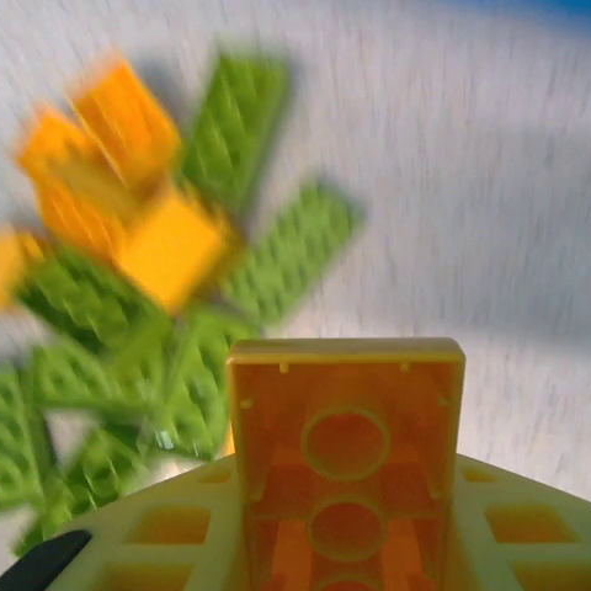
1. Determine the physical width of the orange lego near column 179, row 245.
Around 3.7 cm
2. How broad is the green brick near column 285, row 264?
Around 3.0 cm
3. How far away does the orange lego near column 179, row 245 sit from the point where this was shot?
Around 19.1 cm
